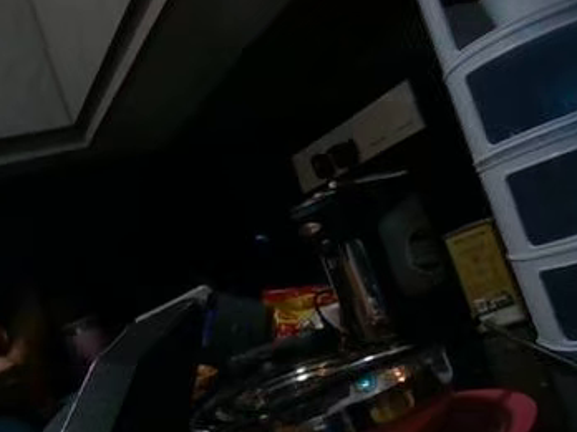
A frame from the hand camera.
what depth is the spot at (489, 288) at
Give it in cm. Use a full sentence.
The spot at (489, 288) appears at a camera distance of 87.9cm.
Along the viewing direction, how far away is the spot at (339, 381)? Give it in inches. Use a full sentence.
The spot at (339, 381) sits 20.1in from the camera.
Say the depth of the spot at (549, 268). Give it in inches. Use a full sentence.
From the viewpoint of this photo, the spot at (549, 268) is 24.2in away.
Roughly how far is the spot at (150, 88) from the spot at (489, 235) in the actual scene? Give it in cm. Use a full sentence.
The Euclidean distance from the spot at (150, 88) to the spot at (489, 235) measures 72.8cm.
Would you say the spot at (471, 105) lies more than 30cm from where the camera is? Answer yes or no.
Yes.
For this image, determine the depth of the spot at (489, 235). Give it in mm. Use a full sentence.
From the viewpoint of this photo, the spot at (489, 235) is 879mm away.
